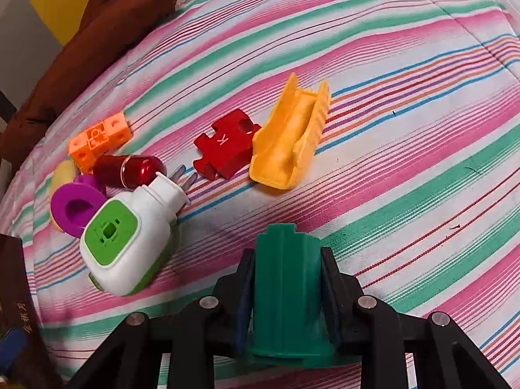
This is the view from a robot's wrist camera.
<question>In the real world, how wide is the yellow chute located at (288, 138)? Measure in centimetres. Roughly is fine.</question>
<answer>I'd estimate 3 cm.</answer>
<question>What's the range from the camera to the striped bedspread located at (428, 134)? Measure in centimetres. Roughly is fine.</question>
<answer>That's 13 cm.</answer>
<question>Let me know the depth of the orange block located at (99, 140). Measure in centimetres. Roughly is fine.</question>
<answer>The depth is 16 cm.</answer>
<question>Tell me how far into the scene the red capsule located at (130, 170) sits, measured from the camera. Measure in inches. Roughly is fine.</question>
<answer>I'd estimate 6 in.</answer>
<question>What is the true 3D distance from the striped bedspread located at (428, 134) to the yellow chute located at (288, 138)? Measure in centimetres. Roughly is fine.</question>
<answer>About 9 cm apart.</answer>
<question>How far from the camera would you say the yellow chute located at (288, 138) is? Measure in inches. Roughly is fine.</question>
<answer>Estimated at 6 in.</answer>
